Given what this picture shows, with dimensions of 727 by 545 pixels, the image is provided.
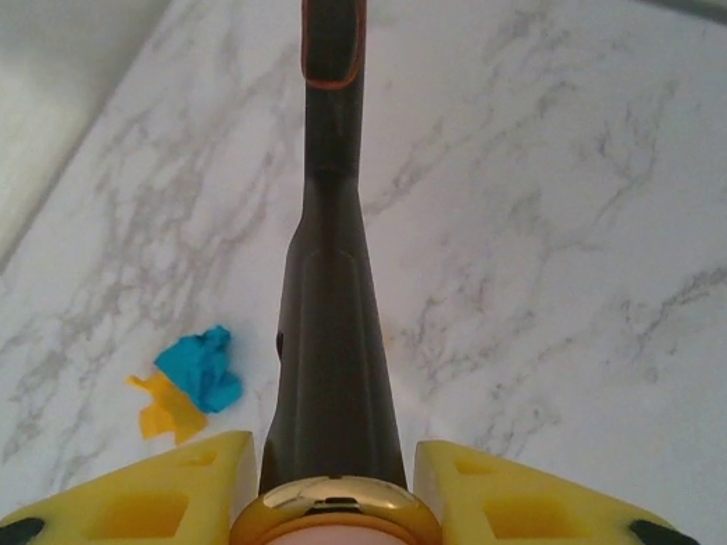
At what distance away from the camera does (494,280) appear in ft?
1.00

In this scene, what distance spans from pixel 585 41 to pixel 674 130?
0.07 m

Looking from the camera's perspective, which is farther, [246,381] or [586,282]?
[246,381]

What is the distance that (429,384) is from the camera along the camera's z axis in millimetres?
310

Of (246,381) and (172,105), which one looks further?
(172,105)

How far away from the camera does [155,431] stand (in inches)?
14.78

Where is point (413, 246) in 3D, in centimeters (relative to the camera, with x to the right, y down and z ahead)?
(3.0, -1.6, 33.4)

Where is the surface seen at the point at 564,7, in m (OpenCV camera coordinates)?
(0.118, -0.156, 0.322)

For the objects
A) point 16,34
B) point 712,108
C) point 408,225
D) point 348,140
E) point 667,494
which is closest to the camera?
point 348,140

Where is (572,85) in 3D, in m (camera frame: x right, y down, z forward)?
(0.117, -0.105, 0.308)

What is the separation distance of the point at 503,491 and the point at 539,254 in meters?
0.24

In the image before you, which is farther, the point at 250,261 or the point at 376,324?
the point at 250,261

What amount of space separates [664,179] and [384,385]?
0.791 feet

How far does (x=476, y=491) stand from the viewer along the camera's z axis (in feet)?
0.24

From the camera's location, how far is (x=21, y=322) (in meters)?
0.52

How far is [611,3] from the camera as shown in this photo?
1.013 ft

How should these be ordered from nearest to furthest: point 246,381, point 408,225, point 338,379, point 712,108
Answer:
point 338,379 → point 712,108 → point 408,225 → point 246,381

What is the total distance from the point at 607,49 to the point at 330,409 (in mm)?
297

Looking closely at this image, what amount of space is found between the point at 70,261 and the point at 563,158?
0.44 m

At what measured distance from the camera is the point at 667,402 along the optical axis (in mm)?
255

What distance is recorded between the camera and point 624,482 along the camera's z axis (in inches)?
10.08

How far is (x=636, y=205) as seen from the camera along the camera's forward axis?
0.28 m

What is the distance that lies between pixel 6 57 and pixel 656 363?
54.6 centimetres
